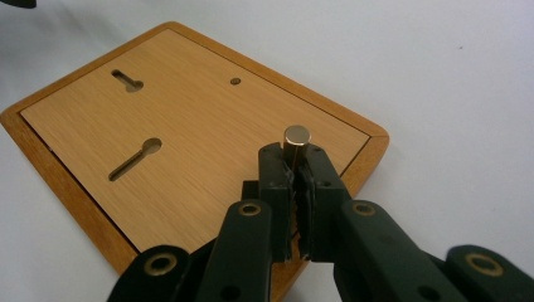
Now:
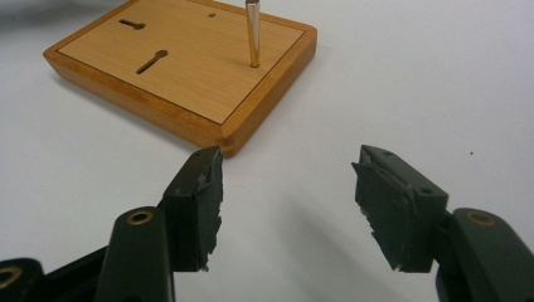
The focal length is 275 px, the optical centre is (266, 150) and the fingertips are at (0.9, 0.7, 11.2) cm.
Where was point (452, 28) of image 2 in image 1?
out of view
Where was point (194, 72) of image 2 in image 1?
[190, 194]
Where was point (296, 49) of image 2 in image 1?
[355, 172]
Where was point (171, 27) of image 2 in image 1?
[176, 94]
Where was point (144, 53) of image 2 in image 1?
[128, 139]
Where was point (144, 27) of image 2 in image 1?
[140, 88]
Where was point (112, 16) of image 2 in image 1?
[105, 64]
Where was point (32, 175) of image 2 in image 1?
out of view
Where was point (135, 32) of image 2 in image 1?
[127, 95]
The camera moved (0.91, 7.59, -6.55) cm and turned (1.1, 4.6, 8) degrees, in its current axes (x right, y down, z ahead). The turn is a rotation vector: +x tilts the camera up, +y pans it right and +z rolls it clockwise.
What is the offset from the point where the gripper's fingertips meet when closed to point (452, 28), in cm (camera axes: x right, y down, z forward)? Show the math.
Match in image 1: out of view, so can't triangulate
Depth ≈ 22.6 cm
Right of the camera ≈ 15.5 cm
Down from the camera ≈ -10.2 cm
From the fingertips = (right, down, depth) - fingertips = (15.5, -10.2, 22.6) - (0.9, 0.7, 11.2) = (14.6, -10.9, 11.4) cm
Is that point where the fingertips would close? no
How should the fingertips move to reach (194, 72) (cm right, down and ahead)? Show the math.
Match in image 1: (190, 194)
Lens distortion: small
With the camera's turn undone = (190, 194) rotated by (-1.1, -4.6, -8) degrees = (173, 213)
Parallax in y = 213 - 72 = 141 px
Pixels from centre = 213 - 150 = 63 px
Depth = (focal length · move down - pixels from centre · move ahead) / parallax = (275 · 7.59 - 63 · (-6.55)) / 141 = (2087.25 - (-412.65)) / 141 = 2499.9 / 141 = 17.7 cm
Right of the camera = (x - centre x) · depth / focal length = (194 - 266) · 17.7 / 275 = -4.6 cm
Down from the camera = (y - centre y) · depth / focal length = (72 - 150) · 17.7 / 275 = -5.0 cm
From the fingertips = (right, down, depth) - fingertips = (-4.6, -5.0, 17.7) - (0.9, 0.7, 11.2) = (-5.5, -5.7, 6.5) cm
Is that point where the fingertips would close? no
